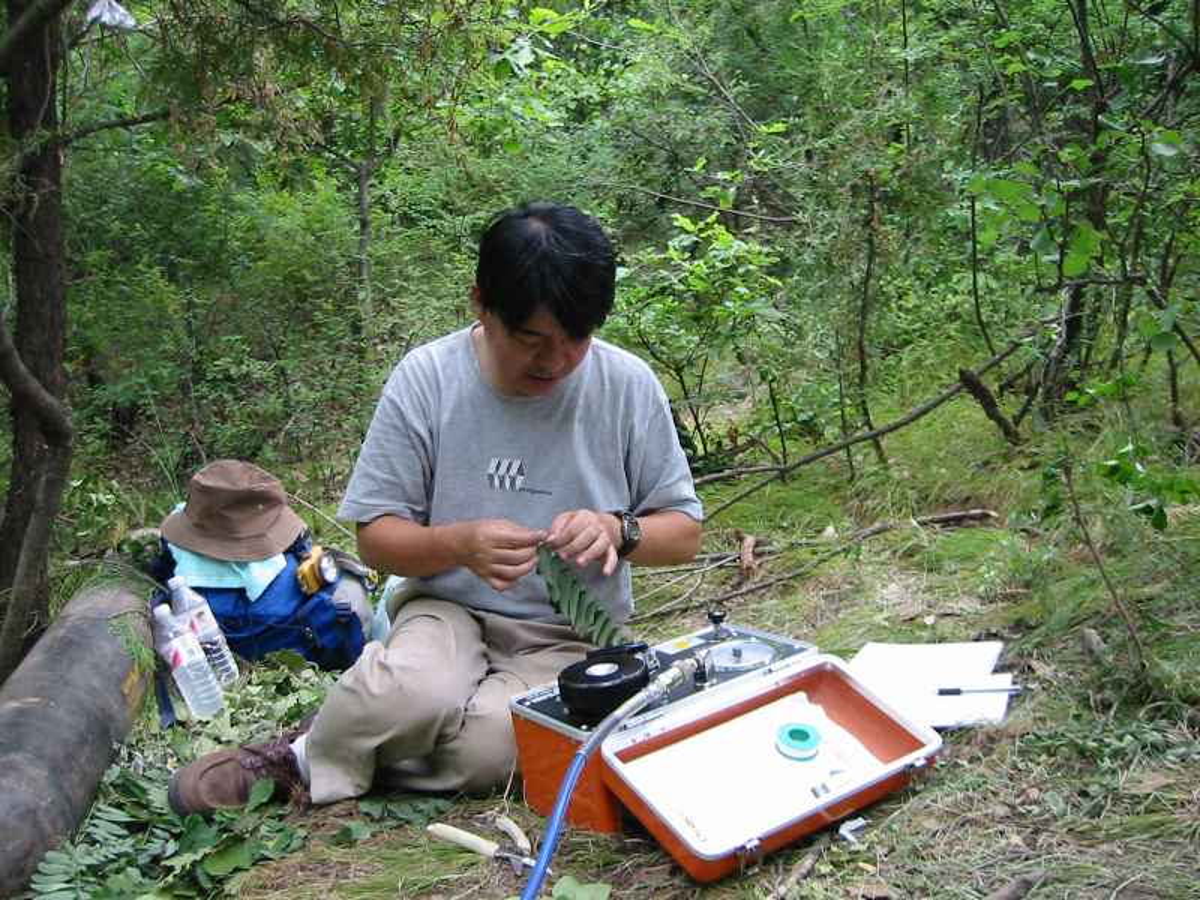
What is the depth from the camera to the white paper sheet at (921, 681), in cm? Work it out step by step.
Opposite edges: (856, 678), (1014, 676)
True span across the line of sight ≈ 37.6 cm
Span in the image = √((1014 - 856)² + (678 - 676)²) = 158 px
Focal length ≈ 1040 px
Distance from the camera = focal length · true span / span in the image = 1040 · 37.6 / 158 = 247.5 cm
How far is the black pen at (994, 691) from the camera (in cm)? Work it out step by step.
Opposite edges: (936, 691), (1039, 688)
True span across the line of sight ≈ 24.0 cm
Span in the image = √((1039 - 936)² + (691 - 688)²) = 103 px
Distance from the camera = focal length · true span / span in the image = 1040 · 24.0 / 103 = 242.3 cm
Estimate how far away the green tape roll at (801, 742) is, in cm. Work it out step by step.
Opposite edges: (775, 742), (820, 742)
True span across the line of sight ≈ 8.7 cm
Span in the image = 820 - 775 = 45 px
Distance from the camera = focal length · true span / span in the image = 1040 · 8.7 / 45 = 201.1 cm
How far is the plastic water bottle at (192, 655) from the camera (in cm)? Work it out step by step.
Opposite edges: (156, 607), (214, 716)
True span across the line of sight ≈ 37.3 cm
Span in the image = √((214 - 156)² + (716 - 607)²) = 123 px
Distance from the camera = focal length · true span / span in the image = 1040 · 37.3 / 123 = 315.4 cm
